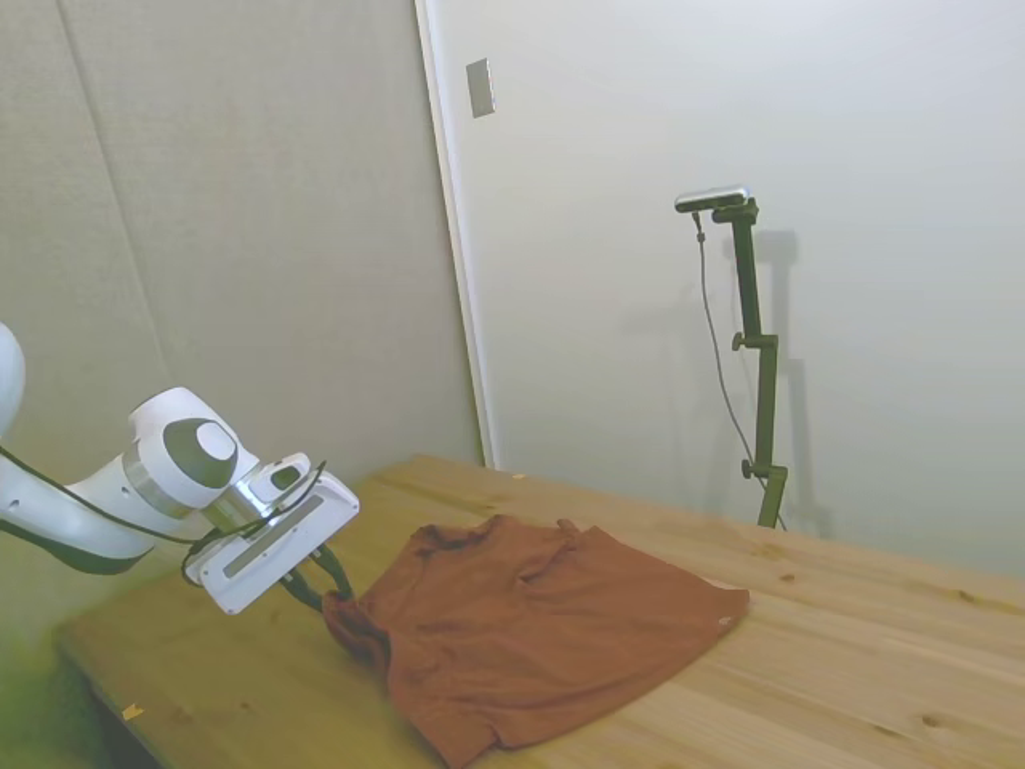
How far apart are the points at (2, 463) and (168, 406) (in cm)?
16.3
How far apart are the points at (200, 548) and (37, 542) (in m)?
0.183
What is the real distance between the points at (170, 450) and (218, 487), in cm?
6.2
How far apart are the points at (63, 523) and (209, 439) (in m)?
0.146
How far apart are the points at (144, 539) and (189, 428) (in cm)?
11.9
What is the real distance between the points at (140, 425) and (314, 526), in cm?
22.6
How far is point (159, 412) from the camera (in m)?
0.690
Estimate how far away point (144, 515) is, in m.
0.629
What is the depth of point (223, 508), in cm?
72.7
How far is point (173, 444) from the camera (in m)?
0.631
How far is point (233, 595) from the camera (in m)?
0.757
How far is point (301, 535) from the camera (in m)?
0.775
